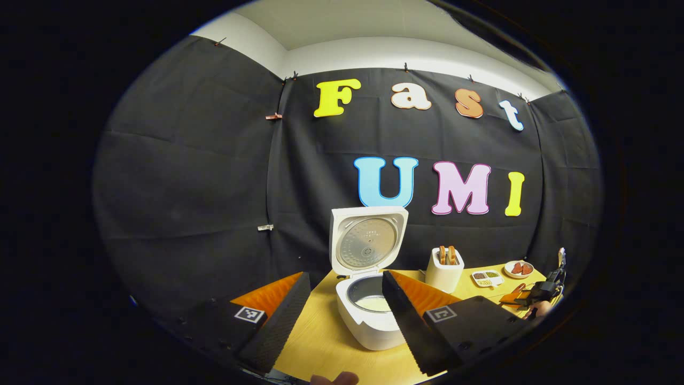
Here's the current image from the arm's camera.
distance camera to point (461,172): 719 mm
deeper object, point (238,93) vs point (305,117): point (305,117)
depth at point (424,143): 786 mm
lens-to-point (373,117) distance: 860 mm
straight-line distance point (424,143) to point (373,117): 321 mm
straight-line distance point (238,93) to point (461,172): 1266 mm
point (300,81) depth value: 939 mm
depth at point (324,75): 915 mm
